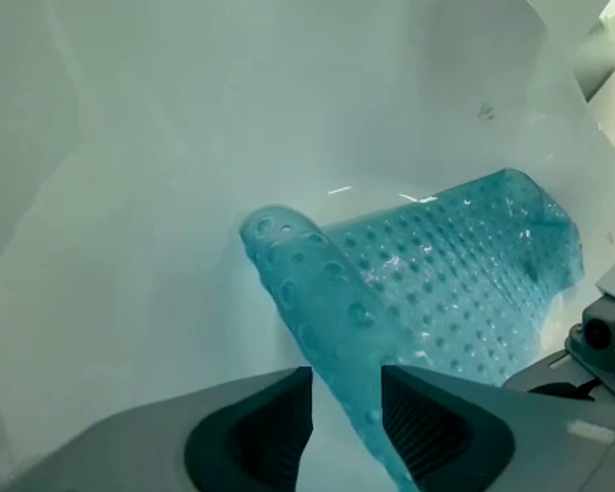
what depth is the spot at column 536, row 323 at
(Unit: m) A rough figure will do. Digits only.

0.30

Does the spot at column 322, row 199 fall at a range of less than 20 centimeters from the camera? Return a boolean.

False

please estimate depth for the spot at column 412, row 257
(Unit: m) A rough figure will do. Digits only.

0.34

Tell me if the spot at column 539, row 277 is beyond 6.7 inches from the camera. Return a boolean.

True

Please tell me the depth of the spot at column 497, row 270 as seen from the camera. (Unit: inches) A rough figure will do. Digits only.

14

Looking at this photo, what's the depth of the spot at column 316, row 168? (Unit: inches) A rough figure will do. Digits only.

12

